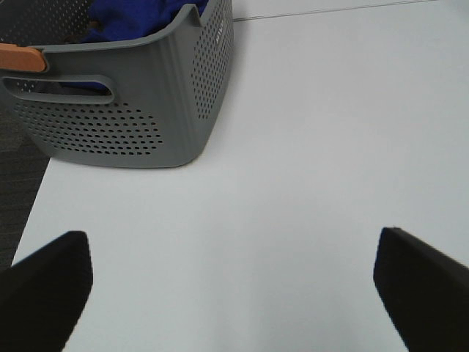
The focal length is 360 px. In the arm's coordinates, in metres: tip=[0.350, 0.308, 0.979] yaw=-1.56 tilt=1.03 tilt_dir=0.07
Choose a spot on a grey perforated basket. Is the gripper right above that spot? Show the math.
Grey perforated basket: at (147, 125)
Where the gripper would land: below the picture
Gap right in the picture ≈ -0.106 m
Gap up in the picture ≈ 0.227 m
Picture right, in the arm's axes = (cos(yaw), sin(yaw)) = (cos(-1.56), sin(-1.56)) = (0.011, -1.000)
Picture up, in the arm's axes = (-sin(yaw), cos(yaw)) = (1.000, 0.011)
Move = gap right × picture right + gap up × picture up = -0.106 × (0.011, -1.000) + 0.227 × (1.000, 0.011) = (0.226, 0.108) m
Target = tip + move = (0.350, 0.308) + (0.226, 0.108) = (0.576, 0.416) m
Distance to move = √(0.226² + 0.108²) = 0.250 m
Lined up (within 0.02 m)? 0.250 ≥ 0.02, so no
